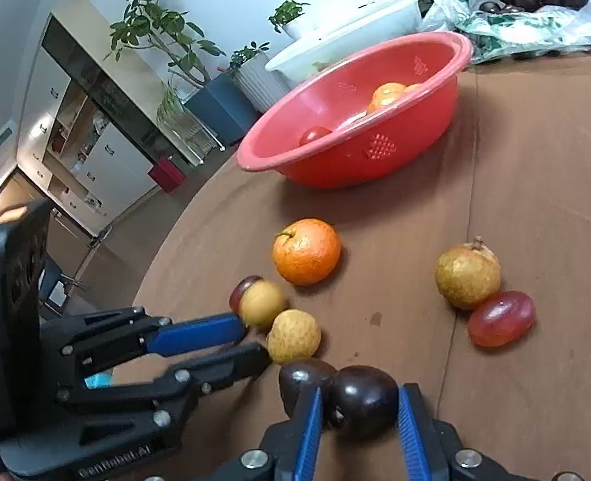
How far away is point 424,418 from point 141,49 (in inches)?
130.91

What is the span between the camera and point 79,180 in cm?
409.5

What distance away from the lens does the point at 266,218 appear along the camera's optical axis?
29.3 centimetres

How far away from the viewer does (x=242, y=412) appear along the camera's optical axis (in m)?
0.17

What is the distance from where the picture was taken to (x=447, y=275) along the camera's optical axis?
11.8 centimetres

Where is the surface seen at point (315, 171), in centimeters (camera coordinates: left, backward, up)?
(-1.1, -21.3, 4.3)

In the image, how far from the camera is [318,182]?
0.760ft

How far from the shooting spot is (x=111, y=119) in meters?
3.00

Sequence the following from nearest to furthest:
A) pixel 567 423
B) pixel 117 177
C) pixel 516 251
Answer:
pixel 567 423, pixel 516 251, pixel 117 177

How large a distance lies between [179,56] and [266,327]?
2792 millimetres

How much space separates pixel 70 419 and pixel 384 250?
176 millimetres

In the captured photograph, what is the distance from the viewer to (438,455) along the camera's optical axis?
0.07 m

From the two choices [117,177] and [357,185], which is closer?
[357,185]

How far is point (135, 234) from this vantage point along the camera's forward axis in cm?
312.2

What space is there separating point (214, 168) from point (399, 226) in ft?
8.57

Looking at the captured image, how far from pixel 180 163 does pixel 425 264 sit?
10.942 ft

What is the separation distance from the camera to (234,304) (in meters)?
0.21

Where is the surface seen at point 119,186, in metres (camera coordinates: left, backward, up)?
(2.182, -3.843, 0.753)

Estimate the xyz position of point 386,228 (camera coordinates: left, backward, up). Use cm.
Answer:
(-5.2, -19.3, 0.8)

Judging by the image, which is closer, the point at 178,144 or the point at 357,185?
the point at 357,185

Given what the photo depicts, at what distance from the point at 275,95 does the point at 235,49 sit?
0.51 meters

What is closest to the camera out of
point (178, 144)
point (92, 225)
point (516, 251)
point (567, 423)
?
point (567, 423)

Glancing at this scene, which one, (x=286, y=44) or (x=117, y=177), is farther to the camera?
(x=117, y=177)
